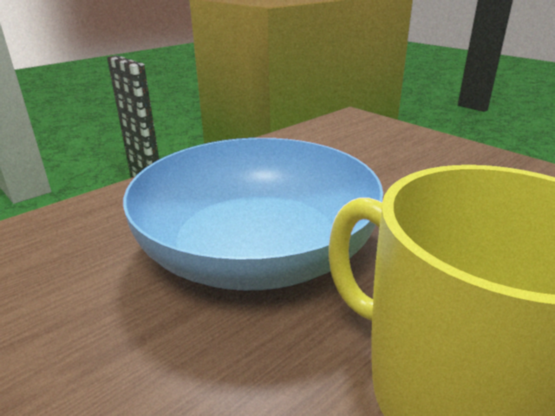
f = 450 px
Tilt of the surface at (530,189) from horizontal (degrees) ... 90
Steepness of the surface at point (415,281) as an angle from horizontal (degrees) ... 90
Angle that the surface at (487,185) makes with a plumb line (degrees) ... 0
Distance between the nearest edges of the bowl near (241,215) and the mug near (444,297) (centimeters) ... 0.7
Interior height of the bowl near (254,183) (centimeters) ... 4.0
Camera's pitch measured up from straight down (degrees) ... 60
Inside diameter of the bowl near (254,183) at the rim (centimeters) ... 16.4
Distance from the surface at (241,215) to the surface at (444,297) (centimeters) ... 21.6
